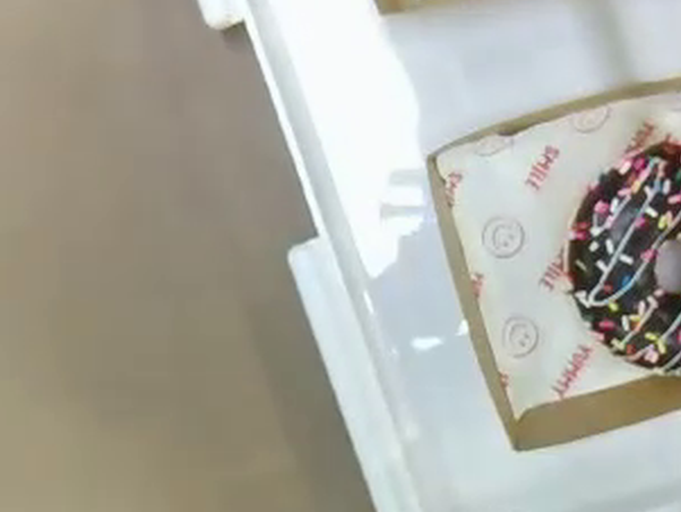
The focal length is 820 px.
- Checking: how far is the sprinkled chocolate donut at [673, 261] from my camera right now? No need to be exact.
- about 318 millimetres
- Distance of the spot at pixel [283, 21] from the lens? No need to be exact.
- about 354 millimetres
- How far from the camera would you say the spot at pixel [462, 32] is? No need to be exact.
- about 347 millimetres
- How far does the camera sit from the spot at pixel [14, 159]? No need to be exact.
- about 382 millimetres
